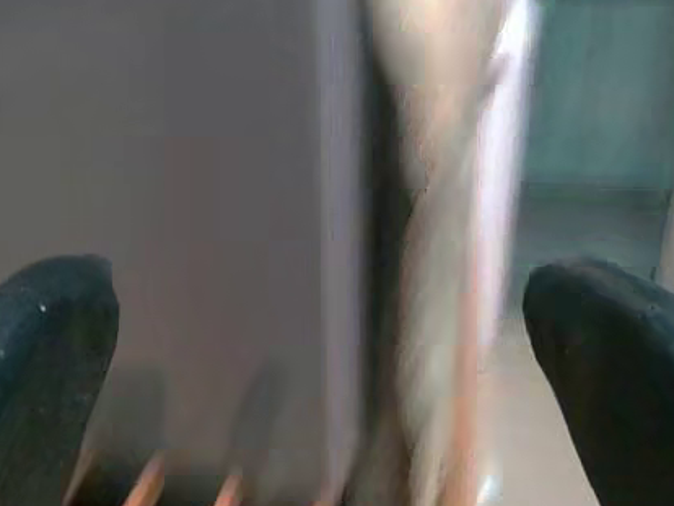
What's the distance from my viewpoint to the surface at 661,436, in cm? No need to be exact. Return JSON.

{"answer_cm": 7}

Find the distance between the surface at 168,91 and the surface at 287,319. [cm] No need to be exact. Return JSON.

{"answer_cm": 11}

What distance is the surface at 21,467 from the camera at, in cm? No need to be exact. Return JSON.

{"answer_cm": 7}

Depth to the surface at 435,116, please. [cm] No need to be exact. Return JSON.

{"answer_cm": 21}

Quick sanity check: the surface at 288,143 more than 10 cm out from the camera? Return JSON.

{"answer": true}

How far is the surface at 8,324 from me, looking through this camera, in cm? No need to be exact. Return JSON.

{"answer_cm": 7}

